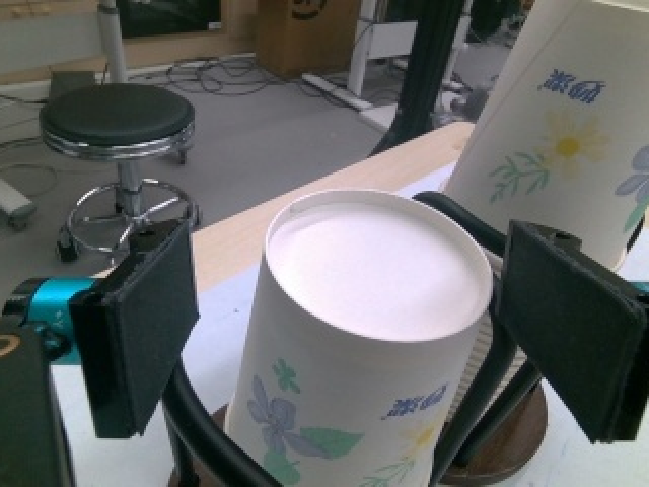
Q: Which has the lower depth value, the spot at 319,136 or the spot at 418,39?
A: the spot at 418,39
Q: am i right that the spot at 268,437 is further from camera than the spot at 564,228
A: no
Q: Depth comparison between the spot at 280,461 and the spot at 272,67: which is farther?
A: the spot at 272,67
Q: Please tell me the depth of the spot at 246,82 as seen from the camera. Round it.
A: 228 centimetres
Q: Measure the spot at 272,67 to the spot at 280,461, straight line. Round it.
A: 253 centimetres
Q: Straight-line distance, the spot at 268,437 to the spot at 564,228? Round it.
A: 11 centimetres
